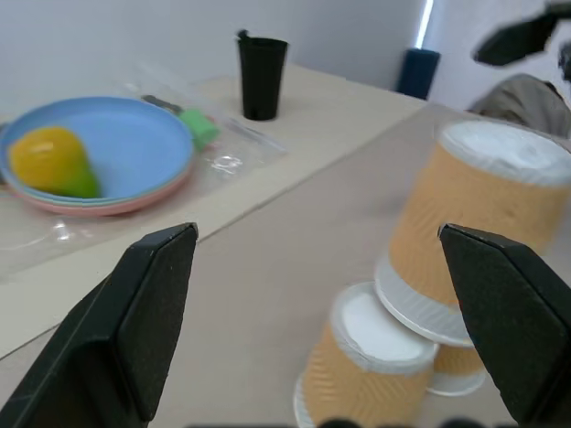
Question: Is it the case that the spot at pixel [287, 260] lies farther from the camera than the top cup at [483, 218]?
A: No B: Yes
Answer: B

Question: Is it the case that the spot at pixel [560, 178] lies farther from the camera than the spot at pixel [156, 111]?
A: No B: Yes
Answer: A

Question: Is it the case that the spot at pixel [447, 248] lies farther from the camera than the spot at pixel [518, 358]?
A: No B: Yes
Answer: B

